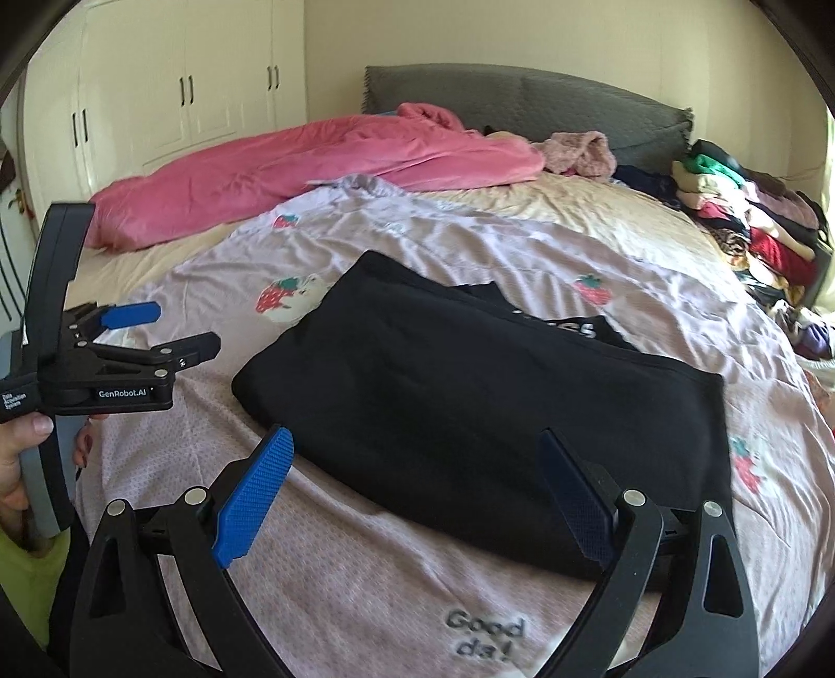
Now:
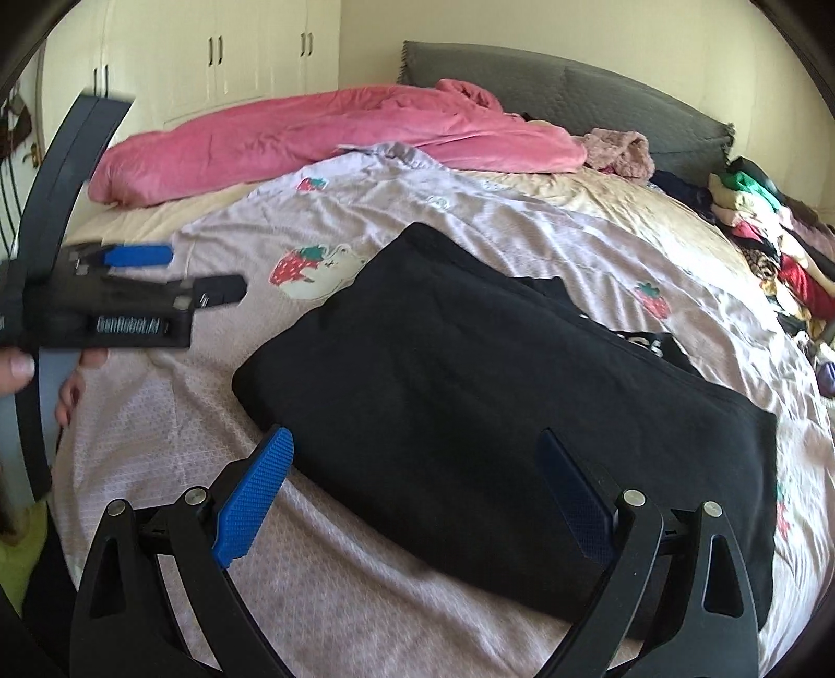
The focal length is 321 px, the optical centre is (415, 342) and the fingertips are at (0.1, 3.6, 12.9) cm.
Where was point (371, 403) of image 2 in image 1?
[352, 402]
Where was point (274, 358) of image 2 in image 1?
[263, 368]
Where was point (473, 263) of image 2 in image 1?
[418, 279]
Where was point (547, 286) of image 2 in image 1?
[483, 290]
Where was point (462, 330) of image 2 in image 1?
[414, 335]
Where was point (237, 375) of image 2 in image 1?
[235, 382]
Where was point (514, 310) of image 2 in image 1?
[448, 313]
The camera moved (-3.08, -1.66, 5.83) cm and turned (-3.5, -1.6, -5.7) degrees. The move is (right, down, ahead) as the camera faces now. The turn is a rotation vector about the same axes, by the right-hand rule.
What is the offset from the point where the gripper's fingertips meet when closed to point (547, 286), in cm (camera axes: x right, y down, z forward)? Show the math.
Same point in image 1: (483, 290)
Lens distortion: too large to triangulate
Estimated depth ≈ 26.7 cm
Right of the camera ≈ 11.8 cm
Down from the camera ≈ -5.1 cm
Offset = (right, down, depth) − fingertips = (11.8, -5.1, 26.7) − (0.1, 3.6, 12.9) = (11.7, -8.7, 13.8) cm
Is that point where the fingertips would close? no
